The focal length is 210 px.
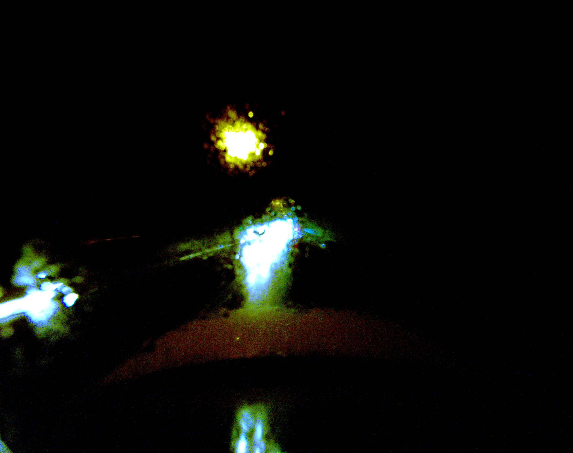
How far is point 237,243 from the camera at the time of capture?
19895mm

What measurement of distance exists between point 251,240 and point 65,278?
18763mm

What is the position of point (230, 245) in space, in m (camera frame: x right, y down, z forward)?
(-4.90, 1.67, 17.52)

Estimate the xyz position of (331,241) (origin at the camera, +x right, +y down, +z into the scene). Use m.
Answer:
(3.49, 1.38, 18.23)

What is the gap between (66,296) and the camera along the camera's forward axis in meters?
2.60

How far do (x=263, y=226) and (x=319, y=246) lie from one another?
766cm

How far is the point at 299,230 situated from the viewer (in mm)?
39738

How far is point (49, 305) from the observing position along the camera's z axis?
8.03 feet

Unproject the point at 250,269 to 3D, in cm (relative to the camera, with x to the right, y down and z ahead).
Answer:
(-142, 155, 765)

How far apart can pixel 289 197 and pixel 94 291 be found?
25.2 metres

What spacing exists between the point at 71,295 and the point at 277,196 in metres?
22.6

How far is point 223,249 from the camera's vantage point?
1542 cm

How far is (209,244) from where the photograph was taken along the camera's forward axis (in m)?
16.8

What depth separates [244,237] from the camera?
21321mm

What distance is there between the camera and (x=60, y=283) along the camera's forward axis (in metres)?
2.61

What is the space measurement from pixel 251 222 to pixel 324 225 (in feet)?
27.6

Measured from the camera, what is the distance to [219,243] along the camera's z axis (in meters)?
18.9
